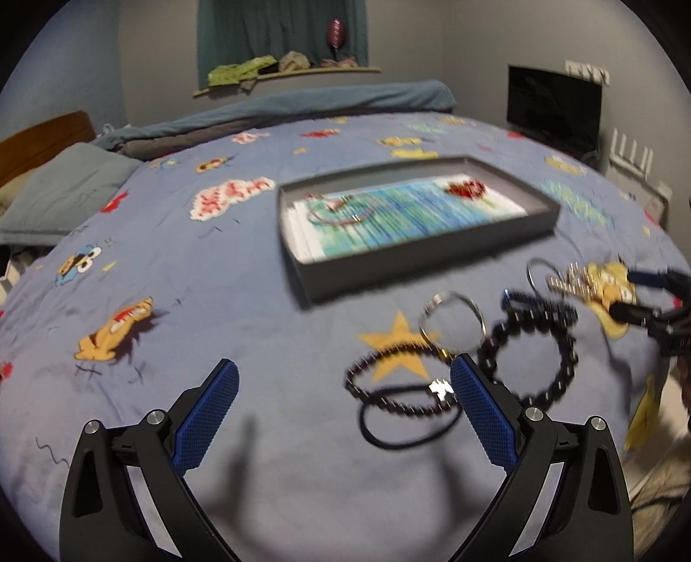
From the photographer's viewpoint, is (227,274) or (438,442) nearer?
(438,442)

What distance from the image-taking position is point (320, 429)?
0.428 feet

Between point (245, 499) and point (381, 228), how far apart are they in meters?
0.258

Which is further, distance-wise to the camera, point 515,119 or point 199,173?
point 515,119

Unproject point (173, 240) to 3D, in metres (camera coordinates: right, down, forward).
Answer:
(-0.233, -0.061, 0.302)

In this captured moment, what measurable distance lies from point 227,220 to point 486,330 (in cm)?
32.2

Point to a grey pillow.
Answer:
[61, 199]

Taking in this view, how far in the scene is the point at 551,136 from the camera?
1.035 meters

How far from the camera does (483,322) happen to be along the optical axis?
0.171 metres

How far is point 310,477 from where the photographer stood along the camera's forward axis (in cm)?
11.2

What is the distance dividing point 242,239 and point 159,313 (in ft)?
0.411

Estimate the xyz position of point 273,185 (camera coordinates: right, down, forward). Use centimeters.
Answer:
(-11.9, -16.6, 40.8)

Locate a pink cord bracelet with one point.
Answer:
(341, 210)

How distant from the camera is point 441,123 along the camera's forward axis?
0.821 metres

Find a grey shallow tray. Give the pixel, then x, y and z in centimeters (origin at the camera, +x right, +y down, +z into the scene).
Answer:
(432, 255), at (6.8, -2.3, 20.0)

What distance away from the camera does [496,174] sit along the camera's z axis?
31.1 centimetres

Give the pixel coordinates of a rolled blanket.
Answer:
(281, 113)

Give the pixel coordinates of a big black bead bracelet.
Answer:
(536, 350)

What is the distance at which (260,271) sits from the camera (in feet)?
0.777

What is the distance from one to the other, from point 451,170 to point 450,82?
2.389 meters

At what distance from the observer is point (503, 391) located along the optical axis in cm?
7.5

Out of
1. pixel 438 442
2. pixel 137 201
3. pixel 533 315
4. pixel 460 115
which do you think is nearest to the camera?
pixel 438 442

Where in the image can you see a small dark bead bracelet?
(389, 381)
